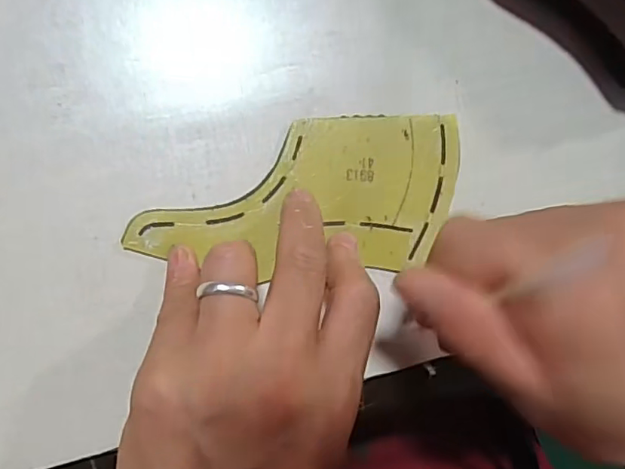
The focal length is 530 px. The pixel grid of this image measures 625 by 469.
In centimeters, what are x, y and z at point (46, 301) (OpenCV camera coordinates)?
(-11.7, 2.9, 23.0)

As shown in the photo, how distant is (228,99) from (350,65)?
0.191 ft

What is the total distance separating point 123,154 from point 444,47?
15.7 cm

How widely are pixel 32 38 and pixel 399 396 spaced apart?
0.234m

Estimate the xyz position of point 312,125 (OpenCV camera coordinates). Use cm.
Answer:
(0.0, -5.0, 24.3)

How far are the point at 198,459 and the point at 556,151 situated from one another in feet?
0.705

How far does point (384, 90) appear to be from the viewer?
0.250 m

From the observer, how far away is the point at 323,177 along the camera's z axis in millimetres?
244

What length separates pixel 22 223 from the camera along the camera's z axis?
0.754ft

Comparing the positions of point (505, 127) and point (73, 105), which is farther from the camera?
point (505, 127)

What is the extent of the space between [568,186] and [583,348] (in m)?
0.136

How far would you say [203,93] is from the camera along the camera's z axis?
240 millimetres

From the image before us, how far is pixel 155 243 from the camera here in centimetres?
23.1

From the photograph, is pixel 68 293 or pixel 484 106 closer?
pixel 68 293

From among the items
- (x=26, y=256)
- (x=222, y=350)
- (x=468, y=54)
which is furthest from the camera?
(x=468, y=54)

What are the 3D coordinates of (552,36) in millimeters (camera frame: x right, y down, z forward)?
(115, -95, 261)

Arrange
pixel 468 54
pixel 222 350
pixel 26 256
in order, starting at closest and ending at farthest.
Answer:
pixel 222 350
pixel 26 256
pixel 468 54

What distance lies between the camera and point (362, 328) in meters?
0.198

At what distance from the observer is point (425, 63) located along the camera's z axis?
0.829ft

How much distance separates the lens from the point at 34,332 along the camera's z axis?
229 millimetres

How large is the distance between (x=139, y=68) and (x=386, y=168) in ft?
0.393

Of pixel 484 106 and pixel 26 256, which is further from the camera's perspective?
pixel 484 106

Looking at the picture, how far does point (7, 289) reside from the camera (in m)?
0.229
